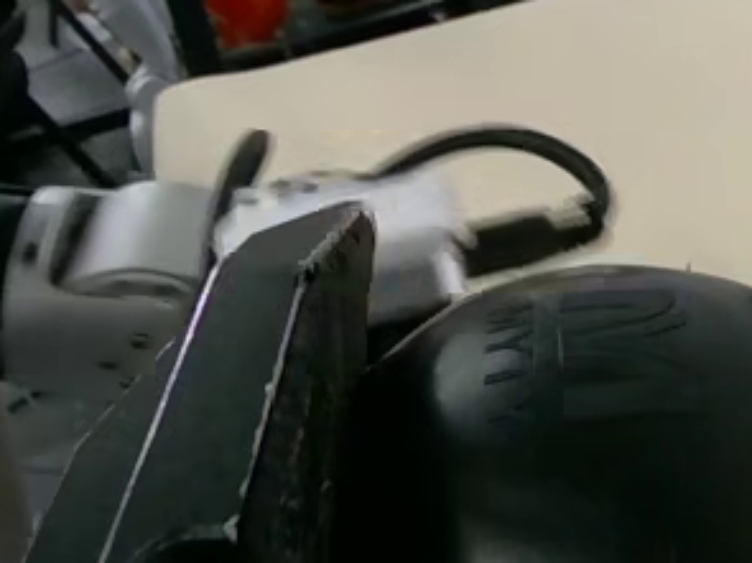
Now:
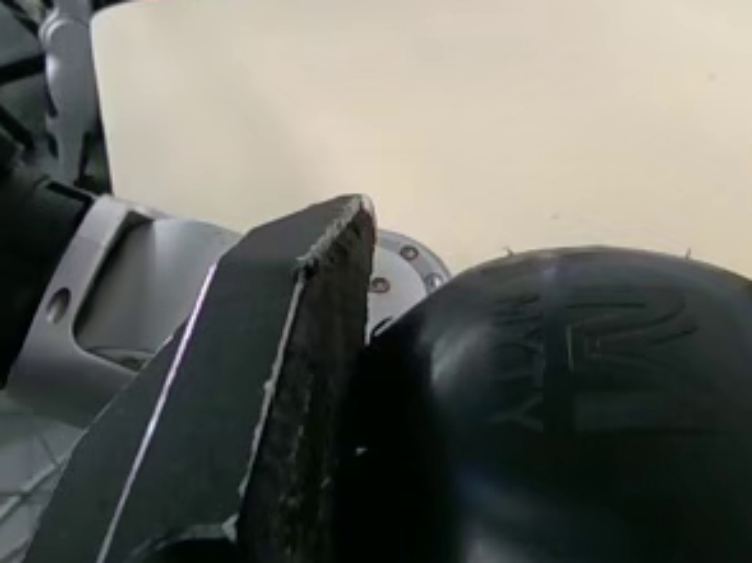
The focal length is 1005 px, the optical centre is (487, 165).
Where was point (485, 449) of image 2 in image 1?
on the gripper
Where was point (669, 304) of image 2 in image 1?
on the gripper
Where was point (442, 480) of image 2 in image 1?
on the gripper
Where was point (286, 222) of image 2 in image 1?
on the gripper
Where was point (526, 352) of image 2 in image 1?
on the gripper
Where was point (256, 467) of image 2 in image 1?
on the gripper
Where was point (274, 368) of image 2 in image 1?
on the gripper
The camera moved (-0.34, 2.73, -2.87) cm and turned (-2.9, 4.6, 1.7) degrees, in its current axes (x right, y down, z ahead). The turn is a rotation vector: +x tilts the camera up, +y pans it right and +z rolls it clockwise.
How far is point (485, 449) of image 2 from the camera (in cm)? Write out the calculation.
In image 1: it moves with the camera, so can't triangulate
Depth by eye ≈ 7.2 cm
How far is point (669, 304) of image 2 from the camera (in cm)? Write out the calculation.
In image 1: it moves with the camera, so can't triangulate
Depth by eye ≈ 8.2 cm
